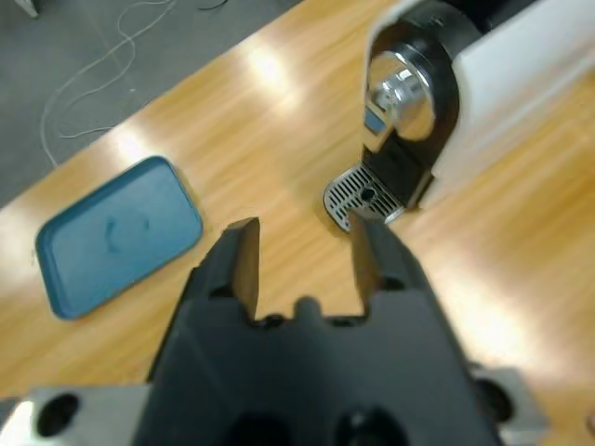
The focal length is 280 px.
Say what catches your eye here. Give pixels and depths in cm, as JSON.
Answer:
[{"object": "coffee machine", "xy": [446, 102], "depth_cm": 17.6}, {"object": "blue tray", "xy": [116, 238], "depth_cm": 39.9}, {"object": "round metal drip grate", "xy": [359, 198], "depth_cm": 33.9}]

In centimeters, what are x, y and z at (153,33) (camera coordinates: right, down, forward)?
(-88.7, -122.6, 160.9)

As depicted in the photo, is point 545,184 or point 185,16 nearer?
point 545,184

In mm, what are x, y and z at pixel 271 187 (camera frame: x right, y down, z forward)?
(-45, -76, 387)

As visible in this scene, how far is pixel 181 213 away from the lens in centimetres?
39.4

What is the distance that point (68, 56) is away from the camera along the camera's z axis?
1.69 metres

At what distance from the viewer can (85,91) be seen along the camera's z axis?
157.3 centimetres

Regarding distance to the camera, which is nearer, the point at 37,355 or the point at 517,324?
the point at 517,324

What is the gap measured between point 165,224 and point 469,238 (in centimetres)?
40.3

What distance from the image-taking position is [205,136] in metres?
0.43

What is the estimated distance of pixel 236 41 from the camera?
4.872 feet

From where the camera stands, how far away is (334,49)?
1.423 ft

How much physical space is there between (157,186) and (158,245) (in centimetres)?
9.4

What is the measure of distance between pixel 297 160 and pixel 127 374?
357mm

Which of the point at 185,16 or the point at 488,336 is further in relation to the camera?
the point at 185,16

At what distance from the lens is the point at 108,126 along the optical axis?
57.98 inches

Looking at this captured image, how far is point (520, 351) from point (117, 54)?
224.8cm

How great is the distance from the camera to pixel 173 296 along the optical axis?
36.4cm
